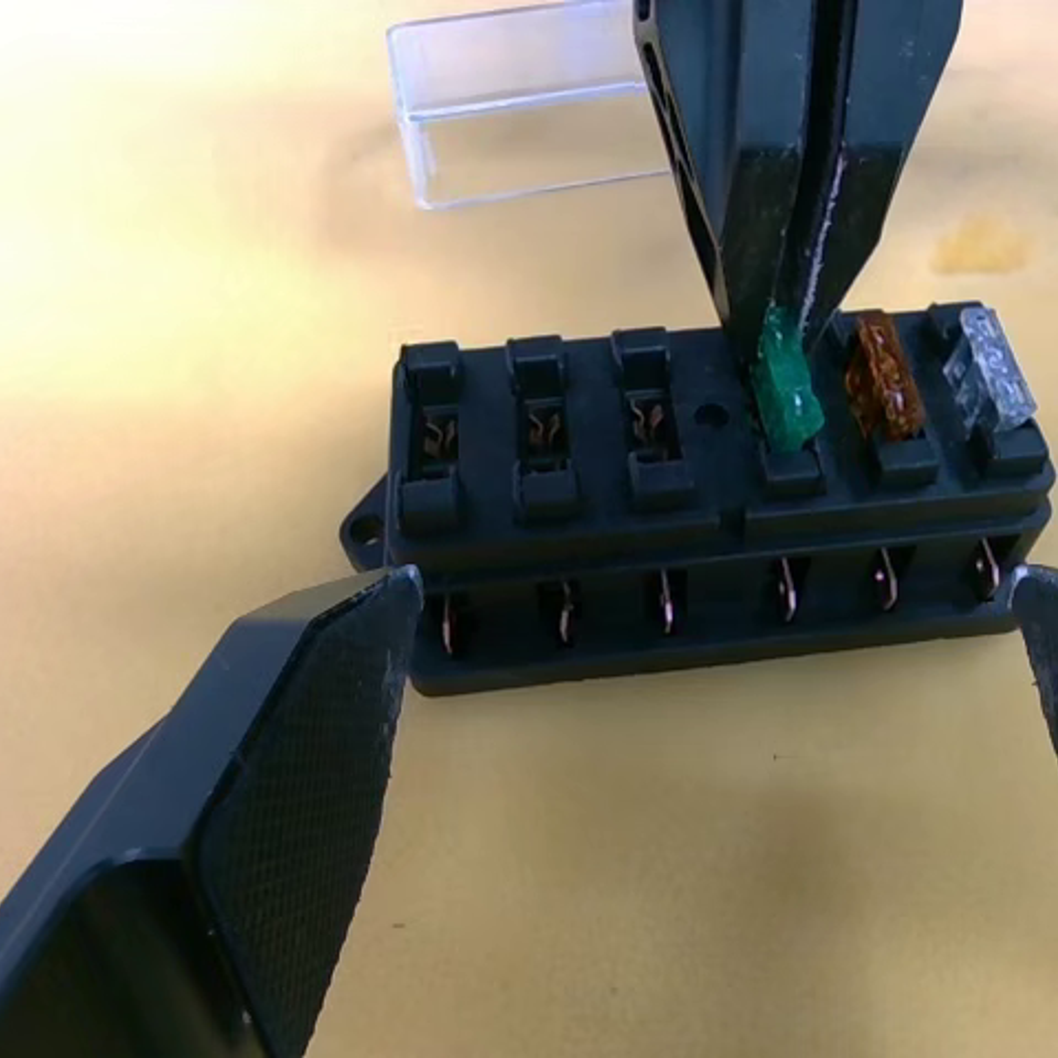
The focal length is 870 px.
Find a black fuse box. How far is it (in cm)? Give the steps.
Location: (587, 497)
Endpoints: (343, 526), (1053, 467)
Size in the image = sqrt((1053 - 343)^2 + (526 - 467)^2) = 712 px
True size ≈ 11.5 cm
Depth = focal length * true size / size in the image = 870 * 11.5 / 712 = 14.1 cm
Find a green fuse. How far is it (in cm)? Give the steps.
Location: (790, 408)
Endpoints: (764, 325), (801, 446)
Size in the image = sqrt((801 - 764)^2 + (446 - 325)^2) = 127 px
True size ≈ 1.9 cm
Depth = focal length * true size / size in the image = 870 * 1.9 / 127 = 13.0 cm
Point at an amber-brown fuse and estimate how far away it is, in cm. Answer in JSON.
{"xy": [882, 391], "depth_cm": 12.9}
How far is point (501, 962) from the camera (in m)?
0.117
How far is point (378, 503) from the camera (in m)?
0.152
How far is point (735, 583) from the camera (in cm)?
13.5
